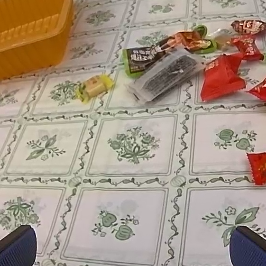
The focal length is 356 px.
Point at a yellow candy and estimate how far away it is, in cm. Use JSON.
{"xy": [94, 87], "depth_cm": 41.2}
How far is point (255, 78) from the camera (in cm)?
36.8
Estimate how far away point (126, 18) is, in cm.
51.9
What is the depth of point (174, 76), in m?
0.375
